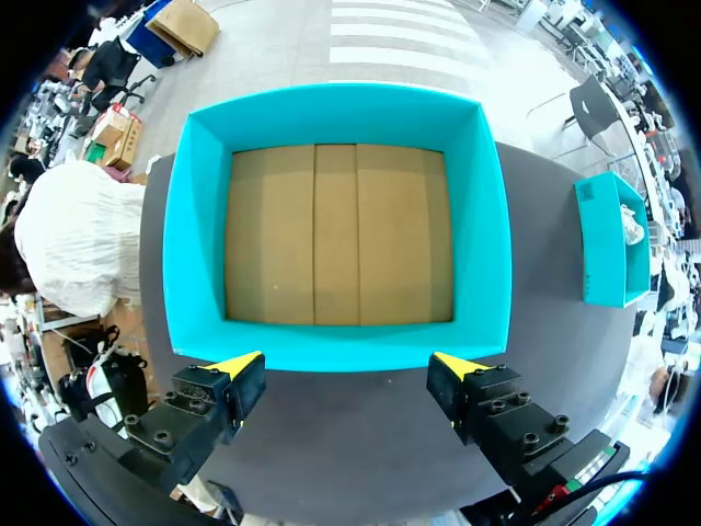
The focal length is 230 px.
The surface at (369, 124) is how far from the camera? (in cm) 27.8
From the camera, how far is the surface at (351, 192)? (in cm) 33.2
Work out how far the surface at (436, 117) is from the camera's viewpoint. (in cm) 24.6
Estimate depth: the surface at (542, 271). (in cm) 34.2
